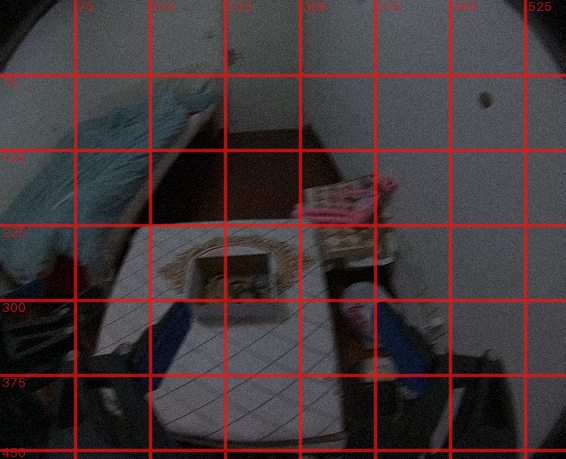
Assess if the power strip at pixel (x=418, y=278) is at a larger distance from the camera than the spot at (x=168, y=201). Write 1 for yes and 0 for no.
0
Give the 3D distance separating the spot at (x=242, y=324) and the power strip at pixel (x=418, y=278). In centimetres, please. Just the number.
64.9
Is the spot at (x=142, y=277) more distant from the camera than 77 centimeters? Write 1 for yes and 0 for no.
0
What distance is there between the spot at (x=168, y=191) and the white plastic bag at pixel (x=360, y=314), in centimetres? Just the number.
160.2
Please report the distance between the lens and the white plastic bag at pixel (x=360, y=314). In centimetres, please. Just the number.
71.0
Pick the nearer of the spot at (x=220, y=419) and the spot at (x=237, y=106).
spot at (x=220, y=419)
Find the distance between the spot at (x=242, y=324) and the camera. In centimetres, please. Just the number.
43.5
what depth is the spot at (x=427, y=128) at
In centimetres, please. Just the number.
54.3
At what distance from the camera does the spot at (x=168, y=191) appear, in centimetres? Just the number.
155.0
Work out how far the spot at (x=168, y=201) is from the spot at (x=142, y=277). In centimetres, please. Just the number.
112.5
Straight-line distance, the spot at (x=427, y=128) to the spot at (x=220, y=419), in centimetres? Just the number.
96.6
